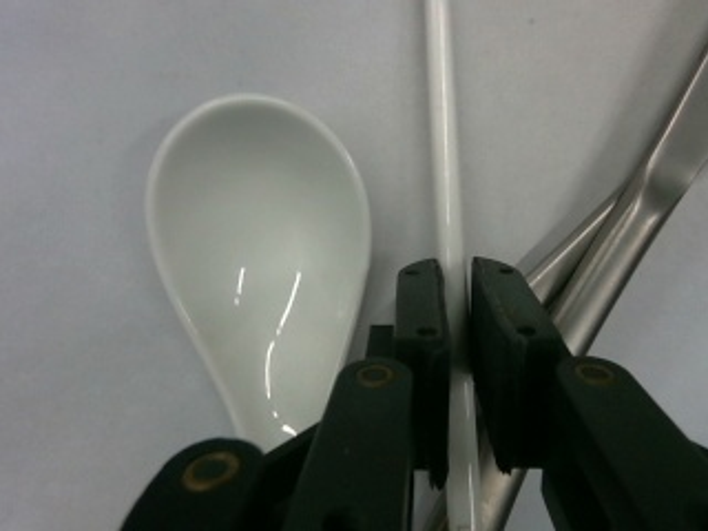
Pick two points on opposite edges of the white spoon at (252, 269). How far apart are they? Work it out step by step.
Real size: about 4.8 cm
Opposite edges: (175, 308), (367, 212)
Size in the image = sqrt((367 - 175)^2 + (308 - 212)^2) = 215 px
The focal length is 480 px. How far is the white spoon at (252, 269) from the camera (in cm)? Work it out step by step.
Distance = focal length * real size / size in the image = 480 * 4.8 / 215 = 10.7 cm
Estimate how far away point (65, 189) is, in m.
0.10
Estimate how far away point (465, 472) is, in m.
0.10
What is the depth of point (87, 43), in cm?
10.6
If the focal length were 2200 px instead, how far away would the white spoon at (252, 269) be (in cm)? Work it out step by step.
Distance = focal length * real size / size in the image = 2200 * 4.8 / 215 = 49.1 cm
